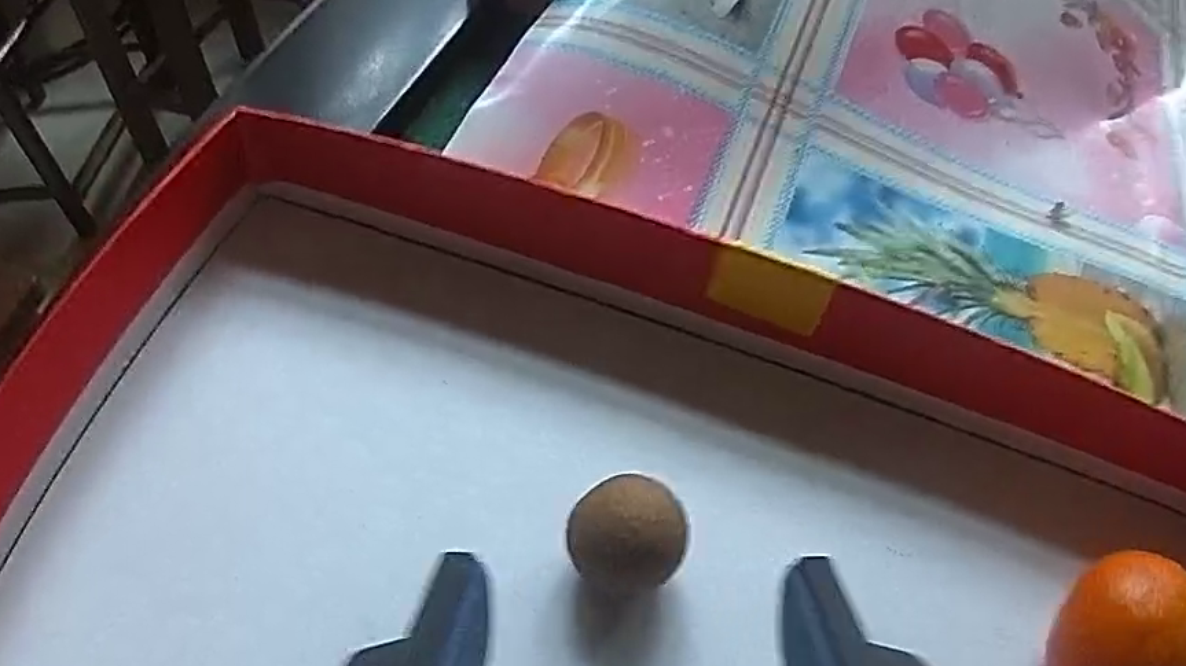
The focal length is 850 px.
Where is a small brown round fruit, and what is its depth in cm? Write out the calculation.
Position in the image: (623, 534)
Endpoints: (569, 551), (685, 516)
Size in the image = √((685 - 569)² + (551 - 516)²) = 121 px
Actual size ≈ 2.1 cm
Depth = focal length × actual size / size in the image = 850 × 2.1 / 121 = 14.8 cm
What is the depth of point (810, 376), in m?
0.18
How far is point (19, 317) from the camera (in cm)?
58.6
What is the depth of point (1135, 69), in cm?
26.7
